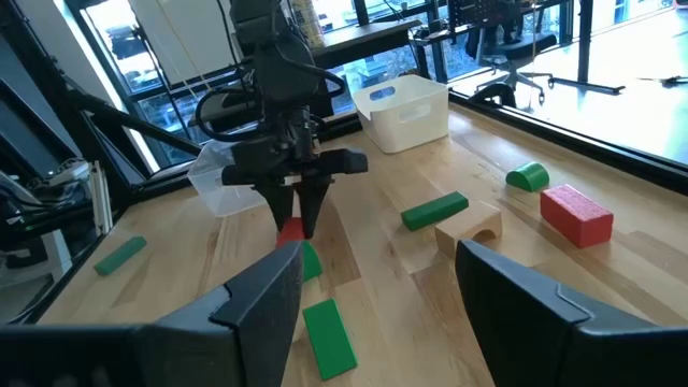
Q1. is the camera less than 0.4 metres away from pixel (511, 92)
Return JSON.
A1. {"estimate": false}

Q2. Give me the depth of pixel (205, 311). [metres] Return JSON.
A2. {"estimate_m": 0.063}

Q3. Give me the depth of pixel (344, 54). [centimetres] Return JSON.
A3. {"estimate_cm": 112.9}

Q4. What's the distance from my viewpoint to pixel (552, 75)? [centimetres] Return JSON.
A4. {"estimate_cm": 325.1}

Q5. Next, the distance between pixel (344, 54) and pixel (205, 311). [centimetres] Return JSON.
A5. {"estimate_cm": 116.7}

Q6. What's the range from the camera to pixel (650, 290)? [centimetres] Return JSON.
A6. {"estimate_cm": 26.1}

